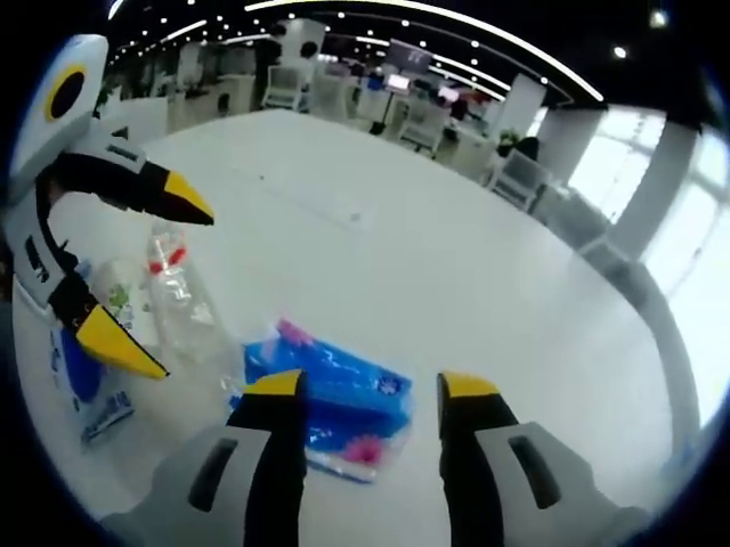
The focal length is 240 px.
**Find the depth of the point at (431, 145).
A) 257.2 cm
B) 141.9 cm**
A) 257.2 cm

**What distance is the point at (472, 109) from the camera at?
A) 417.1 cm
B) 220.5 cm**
A) 417.1 cm

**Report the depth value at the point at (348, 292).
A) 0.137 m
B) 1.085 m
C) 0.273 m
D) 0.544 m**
C) 0.273 m

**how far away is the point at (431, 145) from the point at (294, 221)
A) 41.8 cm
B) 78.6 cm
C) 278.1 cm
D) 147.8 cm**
C) 278.1 cm

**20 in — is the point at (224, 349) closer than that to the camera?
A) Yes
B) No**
A) Yes

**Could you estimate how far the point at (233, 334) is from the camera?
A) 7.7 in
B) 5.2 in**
A) 7.7 in

